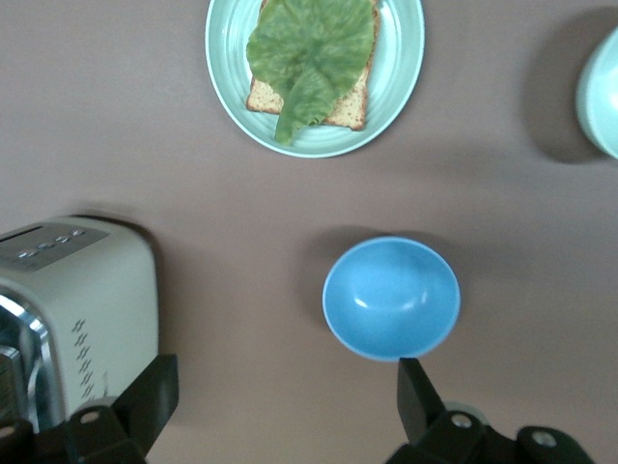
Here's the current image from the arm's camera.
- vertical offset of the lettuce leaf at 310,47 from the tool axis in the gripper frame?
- Up by 0.215 m.
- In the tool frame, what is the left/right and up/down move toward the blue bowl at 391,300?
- Right by 0.098 m; down by 0.031 m.
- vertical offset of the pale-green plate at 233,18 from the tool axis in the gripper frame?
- Up by 0.250 m.
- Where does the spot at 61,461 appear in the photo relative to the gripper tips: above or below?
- Below.
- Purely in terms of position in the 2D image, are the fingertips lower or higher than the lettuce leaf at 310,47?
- Lower.
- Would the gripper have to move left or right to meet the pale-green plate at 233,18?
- Left.
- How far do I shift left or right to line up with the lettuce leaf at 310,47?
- Right by 0.009 m.
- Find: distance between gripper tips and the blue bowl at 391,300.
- 0.272 m.
